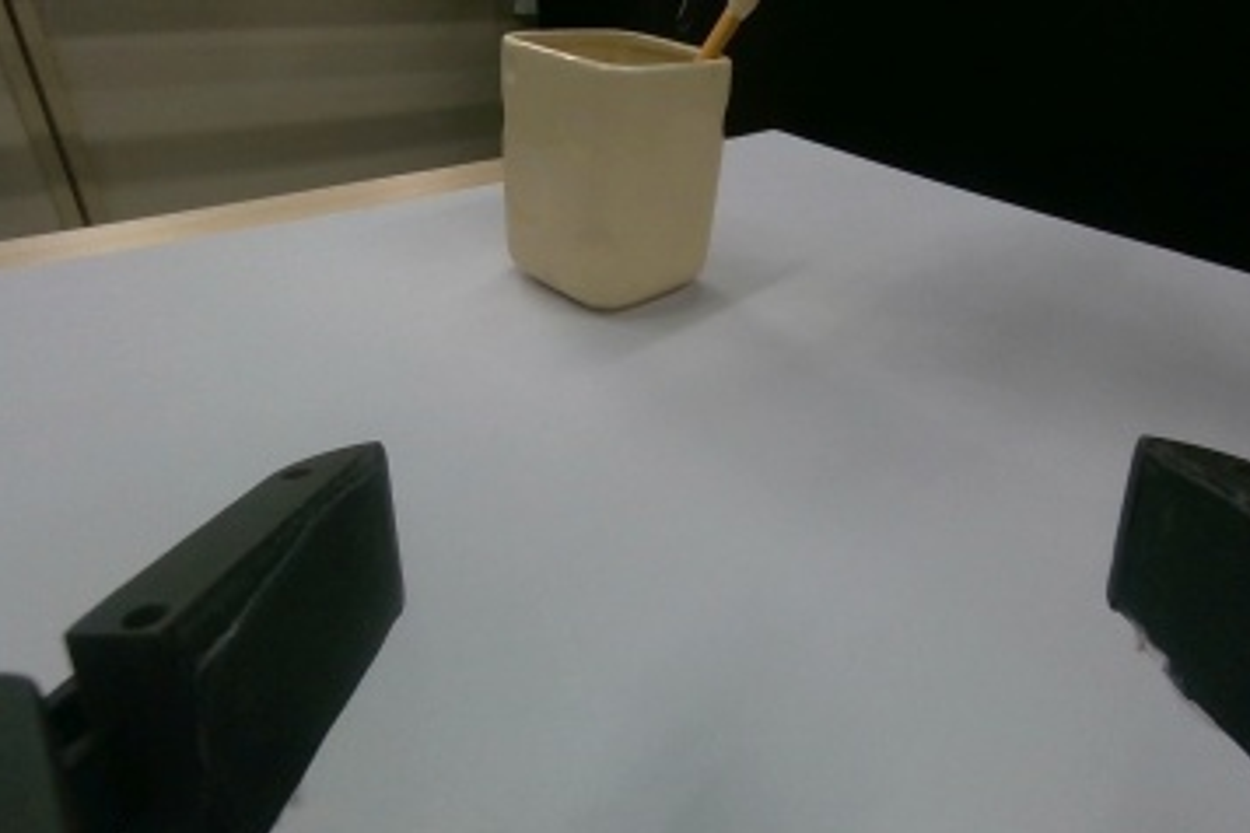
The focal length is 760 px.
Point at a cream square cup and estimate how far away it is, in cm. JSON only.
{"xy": [614, 99], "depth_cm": 30.3}
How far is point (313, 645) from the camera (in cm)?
7.2
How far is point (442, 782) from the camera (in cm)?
16.8
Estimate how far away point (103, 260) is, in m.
0.352
